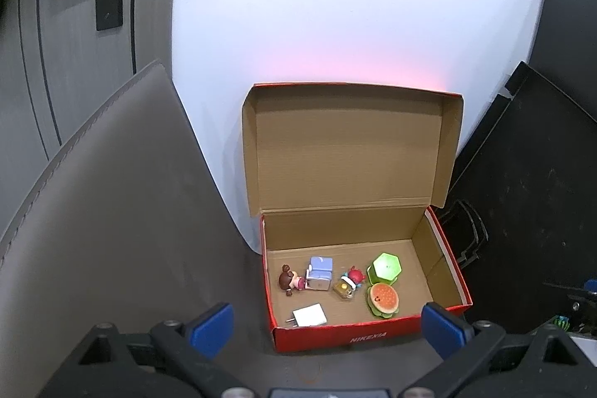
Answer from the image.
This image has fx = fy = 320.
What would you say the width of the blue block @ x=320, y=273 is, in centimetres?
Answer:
4.2 cm.
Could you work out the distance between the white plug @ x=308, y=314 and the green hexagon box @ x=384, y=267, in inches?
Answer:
5.9 in.
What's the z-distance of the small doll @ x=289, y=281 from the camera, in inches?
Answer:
20.3 in.
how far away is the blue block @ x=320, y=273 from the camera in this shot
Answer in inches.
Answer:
20.5 in.
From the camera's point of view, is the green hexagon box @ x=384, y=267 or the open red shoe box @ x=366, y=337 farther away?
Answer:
The green hexagon box.
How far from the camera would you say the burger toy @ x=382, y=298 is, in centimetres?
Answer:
51.6 cm.
